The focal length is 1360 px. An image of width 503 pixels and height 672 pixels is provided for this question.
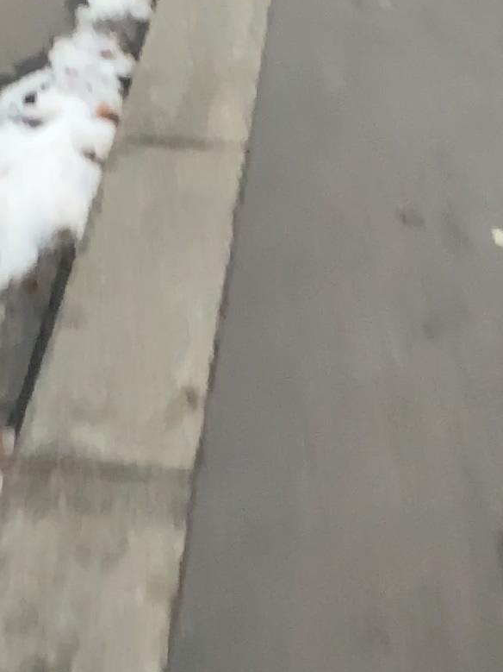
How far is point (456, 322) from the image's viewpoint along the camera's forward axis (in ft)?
6.70

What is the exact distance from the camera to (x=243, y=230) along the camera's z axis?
7.23ft

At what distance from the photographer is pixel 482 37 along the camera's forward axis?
274cm

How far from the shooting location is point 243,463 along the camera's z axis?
1.80 m

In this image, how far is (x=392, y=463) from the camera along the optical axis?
1809mm

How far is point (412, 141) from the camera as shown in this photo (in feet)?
7.94

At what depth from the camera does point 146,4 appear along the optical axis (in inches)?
116

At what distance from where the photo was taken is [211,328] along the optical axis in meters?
2.02

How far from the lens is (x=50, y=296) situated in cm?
221
